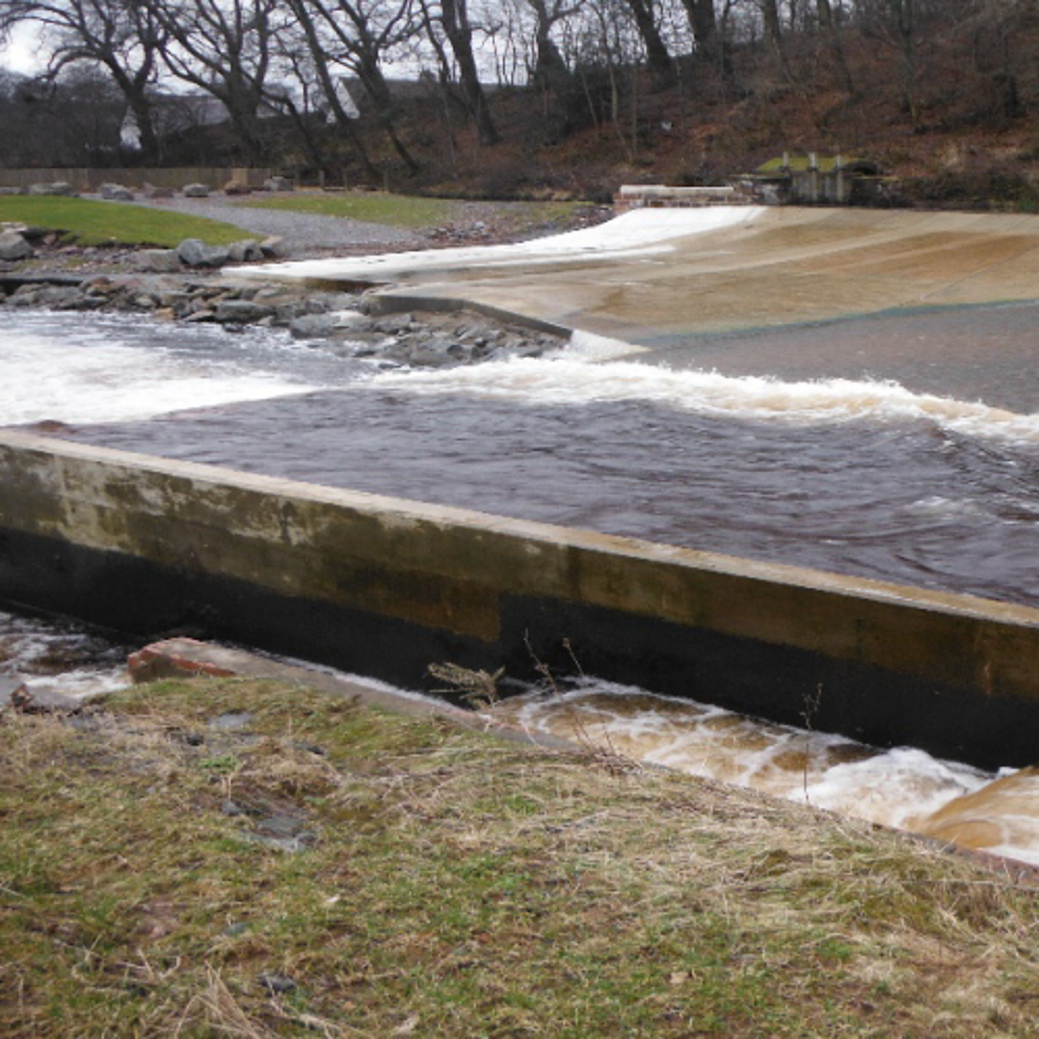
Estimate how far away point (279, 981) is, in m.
2.742
